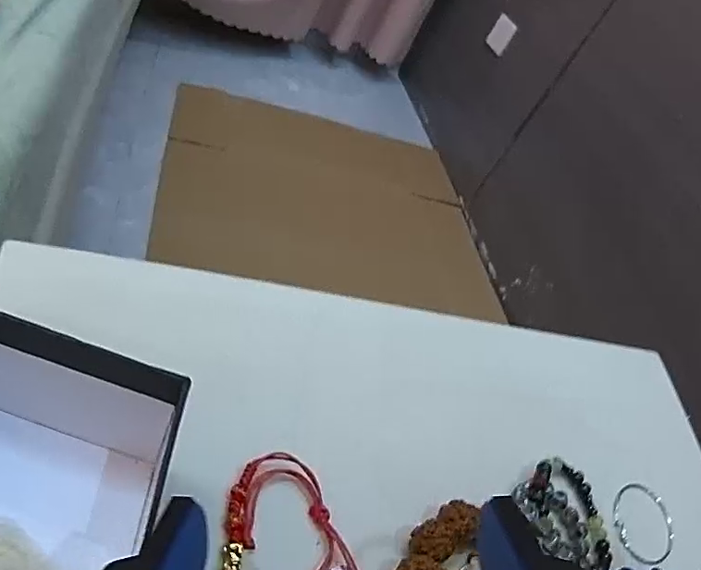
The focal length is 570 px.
**between the surface at (142, 503) and the white table at (380, 382) which is further from camera**
Farther: the white table at (380, 382)

**between the surface at (350, 200) and the surface at (175, 0) which is further from camera**
Farther: the surface at (175, 0)

**between the surface at (513, 271) and the surface at (104, 82) which is further from camera**
Farther: the surface at (513, 271)

**between the surface at (667, 528) and the surface at (356, 263) which is further from camera**
Farther: the surface at (356, 263)

**Tell me the distance between the white table at (380, 382) and the surface at (356, 263). Roughly is fine.**
It's about 77 cm.

**how far away is the surface at (142, 503) from the surface at (350, 200)
Roughly is fine.**
About 101 cm apart.

